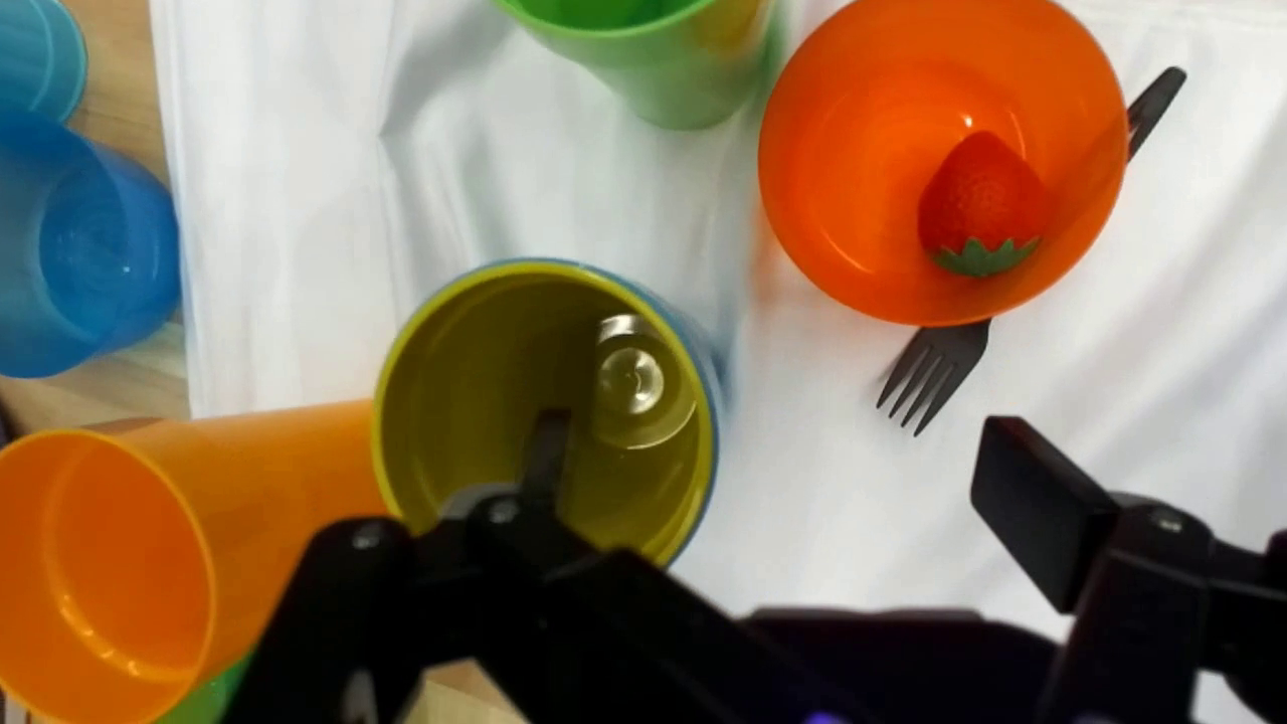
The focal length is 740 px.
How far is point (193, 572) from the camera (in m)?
0.256
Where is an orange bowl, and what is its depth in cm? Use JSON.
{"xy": [854, 172], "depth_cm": 29.8}
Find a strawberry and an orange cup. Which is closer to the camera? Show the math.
Strawberry: at (981, 197), depth ~ 25.3 cm
Orange cup: at (232, 504), depth ~ 21.4 cm
Depths: 21.4 < 25.3
Closer: orange cup
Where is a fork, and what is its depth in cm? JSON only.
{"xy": [954, 345], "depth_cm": 29.8}
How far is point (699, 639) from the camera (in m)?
0.081
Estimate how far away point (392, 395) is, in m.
0.193
